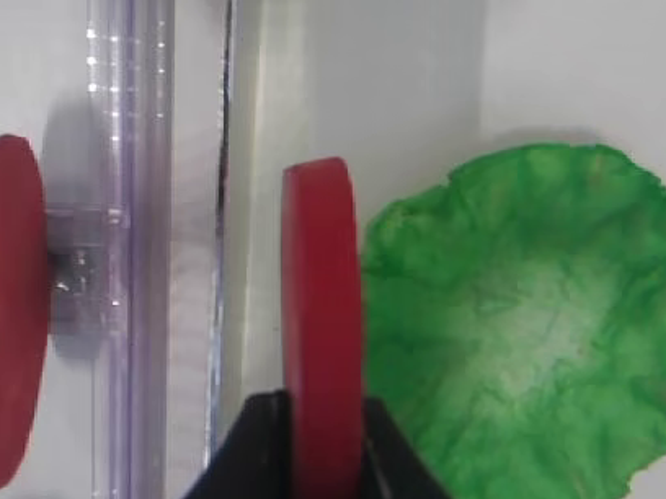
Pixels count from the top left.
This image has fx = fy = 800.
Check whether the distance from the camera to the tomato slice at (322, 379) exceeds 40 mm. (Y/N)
Y
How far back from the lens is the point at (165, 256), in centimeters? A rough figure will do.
23 cm
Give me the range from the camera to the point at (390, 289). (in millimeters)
220 mm
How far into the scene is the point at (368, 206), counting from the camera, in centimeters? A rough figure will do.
23 cm
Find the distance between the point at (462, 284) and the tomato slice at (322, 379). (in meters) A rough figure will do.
0.13 m
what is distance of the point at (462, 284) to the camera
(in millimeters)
222 mm
